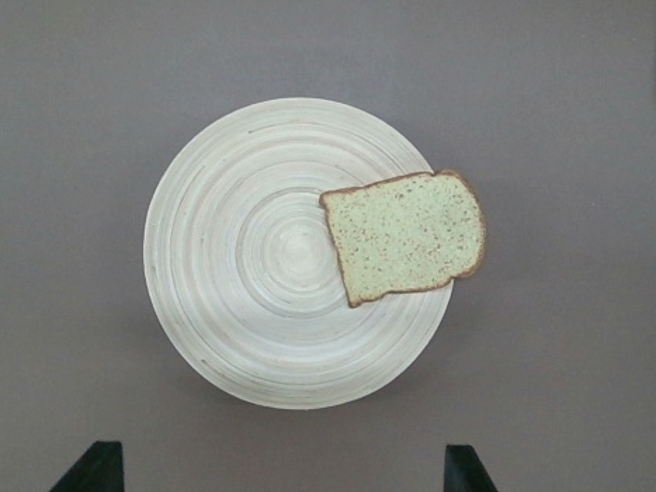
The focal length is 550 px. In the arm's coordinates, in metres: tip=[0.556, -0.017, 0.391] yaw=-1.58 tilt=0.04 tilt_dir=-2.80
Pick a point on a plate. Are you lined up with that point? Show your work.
Plate: pixel (246, 288)
Spot straight below the gripper: (305, 264)
Error right in the picture ≈ -0.060 m
Error up in the picture ≈ -0.024 m
Picture right, in the arm's axes = (cos(yaw), sin(yaw)) = (cos(-1.58), sin(-1.58)) = (-0.009, -1.000)
Picture up, in the arm's axes = (-sin(yaw), cos(yaw)) = (1.000, -0.009)
Move = error right × picture right + error up × picture up = -0.060 × (-0.009, -1.000) + (-0.024) × (1.000, -0.009) = (-0.023, 0.060) m
New position = tip + move = (0.556, -0.017) + (-0.023, 0.060) = (0.533, 0.043) m
Distance to move = √((-0.023)² + 0.060²) = 0.064 m
Lined up (within 0.02 m)? 0.064 ≥ 0.02, so no
